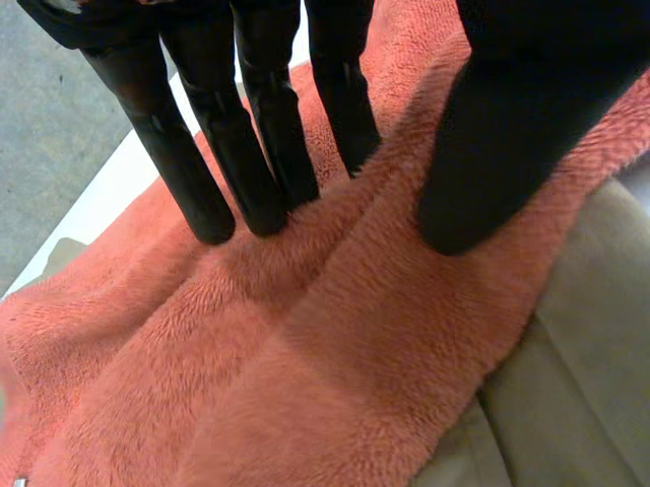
The camera is separated from the spot at pixel column 2, row 288 by 53.2 centimeters.
The spot at pixel column 73, row 185 and the spot at pixel column 76, row 121 sit about 8.7 centimeters from each other.
Measured in 3D, the distance from the spot at pixel column 42, row 241 to the spot at pixel column 122, row 178 is 18.0 centimeters.
In the real scene, the spot at pixel column 102, row 135 and the spot at pixel column 33, row 177 are separated by 10.2 centimeters, point to point.
The spot at pixel column 73, row 185 has a depth from the camera of 54.8 centimeters.
Between the spot at pixel column 122, row 178 and the spot at pixel column 102, row 135, the nearer to the camera turns out to be the spot at pixel column 122, row 178.
